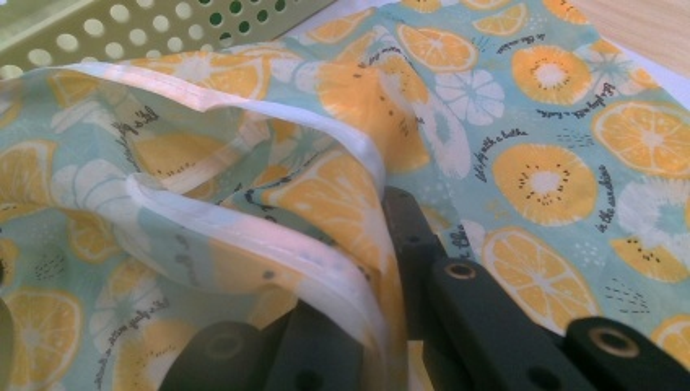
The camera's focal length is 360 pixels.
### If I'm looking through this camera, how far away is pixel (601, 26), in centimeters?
Somewhere near 26.2 cm.

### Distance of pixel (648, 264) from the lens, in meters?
It's roughly 0.162 m from the lens.

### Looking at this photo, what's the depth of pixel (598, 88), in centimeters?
Close to 20.5 cm.

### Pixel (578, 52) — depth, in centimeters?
It's 21.8 cm away.

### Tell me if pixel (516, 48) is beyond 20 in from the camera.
No

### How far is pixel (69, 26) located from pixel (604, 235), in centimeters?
28.6 cm

